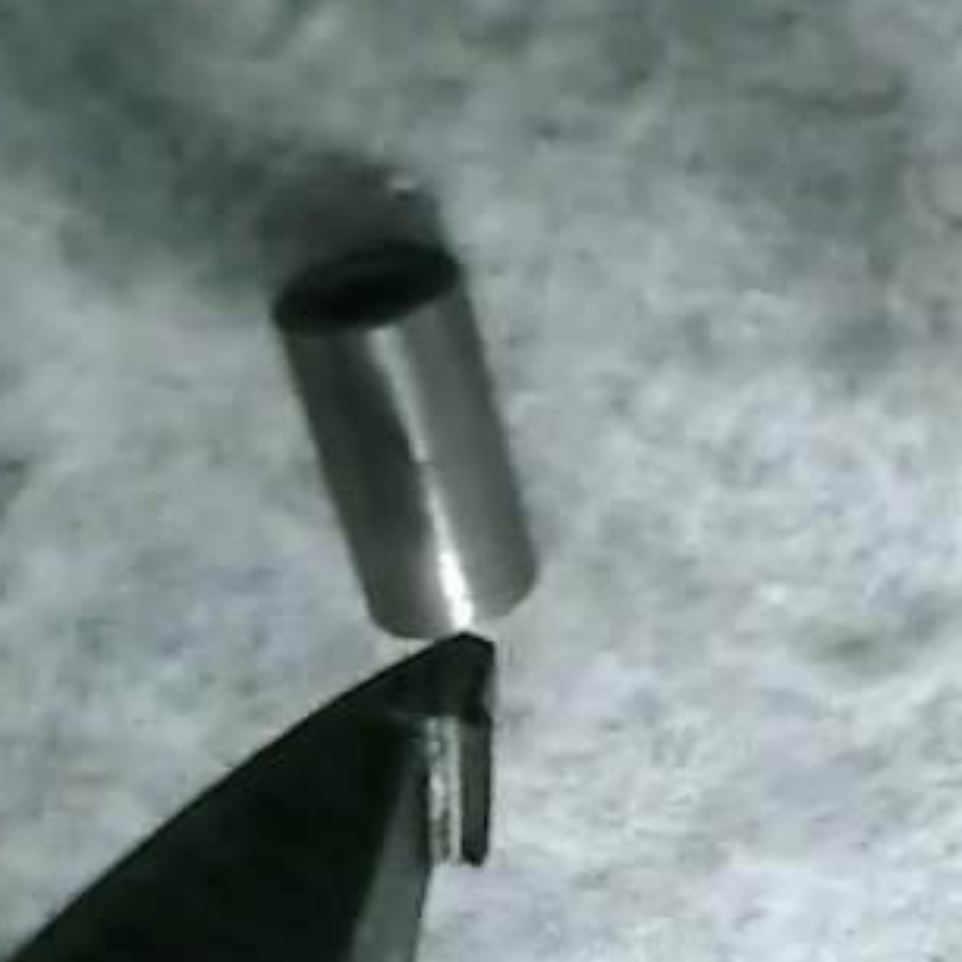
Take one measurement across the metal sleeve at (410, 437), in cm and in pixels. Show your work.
Physical span ≈ 1.8 cm
Opposite edges: (323, 465), (499, 409)
Apparent span = √((499 - 323)² + (465 - 409)²) = 185 px
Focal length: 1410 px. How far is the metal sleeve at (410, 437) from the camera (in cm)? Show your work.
Distance = focal length · physical span / apparent span = 1410 · 1.8 / 185 = 13.7 cm
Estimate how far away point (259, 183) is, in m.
0.129
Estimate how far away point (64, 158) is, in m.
0.129
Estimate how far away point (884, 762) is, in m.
0.161
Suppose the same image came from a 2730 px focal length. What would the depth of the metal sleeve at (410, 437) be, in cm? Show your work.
Distance = focal length · physical span / apparent span = 2730 · 1.8 / 185 = 26.6 cm
